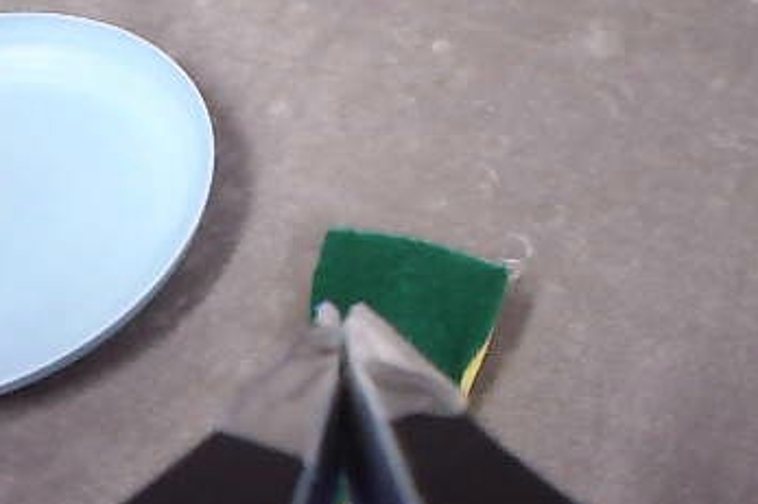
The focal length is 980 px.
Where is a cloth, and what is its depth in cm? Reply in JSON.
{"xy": [413, 304], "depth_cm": 33.3}
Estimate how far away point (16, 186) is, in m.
0.411
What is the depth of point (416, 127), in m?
0.437
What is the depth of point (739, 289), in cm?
37.5
